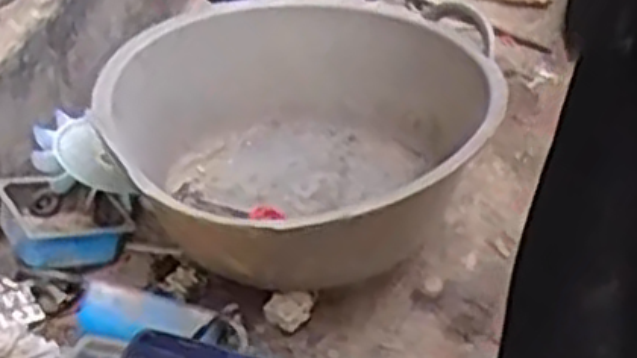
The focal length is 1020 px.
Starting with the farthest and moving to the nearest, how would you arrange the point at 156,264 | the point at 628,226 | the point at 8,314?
the point at 156,264
the point at 8,314
the point at 628,226

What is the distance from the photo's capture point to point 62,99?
3.556 feet

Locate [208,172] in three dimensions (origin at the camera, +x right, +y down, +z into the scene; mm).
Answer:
(-114, -7, 1064)

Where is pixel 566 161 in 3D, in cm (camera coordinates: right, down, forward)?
(13.9, -1.0, 57.0)

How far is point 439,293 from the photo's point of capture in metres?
0.97

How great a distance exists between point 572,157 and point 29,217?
1.942ft

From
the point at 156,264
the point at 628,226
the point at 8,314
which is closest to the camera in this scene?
the point at 628,226

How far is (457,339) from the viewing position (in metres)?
0.93

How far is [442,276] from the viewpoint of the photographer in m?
0.98

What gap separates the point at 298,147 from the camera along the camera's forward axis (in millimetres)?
1112

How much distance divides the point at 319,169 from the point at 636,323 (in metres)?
0.55

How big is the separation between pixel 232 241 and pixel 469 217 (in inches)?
11.88

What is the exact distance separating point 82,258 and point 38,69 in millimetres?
205

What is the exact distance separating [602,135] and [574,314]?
100 mm

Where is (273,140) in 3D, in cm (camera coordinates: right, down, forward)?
(-4.8, -4.1, 111.4)

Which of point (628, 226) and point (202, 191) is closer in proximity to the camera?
point (628, 226)

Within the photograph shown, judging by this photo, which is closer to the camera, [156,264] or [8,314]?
[8,314]

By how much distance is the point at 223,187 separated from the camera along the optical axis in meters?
1.05

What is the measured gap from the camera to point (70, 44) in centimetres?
108.4

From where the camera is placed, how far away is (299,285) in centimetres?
91.2

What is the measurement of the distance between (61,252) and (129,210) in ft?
0.30

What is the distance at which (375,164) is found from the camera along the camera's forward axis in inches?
42.74
